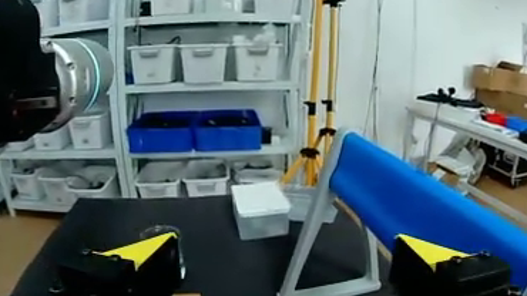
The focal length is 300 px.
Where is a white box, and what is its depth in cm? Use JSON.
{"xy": [261, 205], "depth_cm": 58.5}
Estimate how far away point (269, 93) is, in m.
2.384
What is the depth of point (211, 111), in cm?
229.2
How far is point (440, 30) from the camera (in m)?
2.661
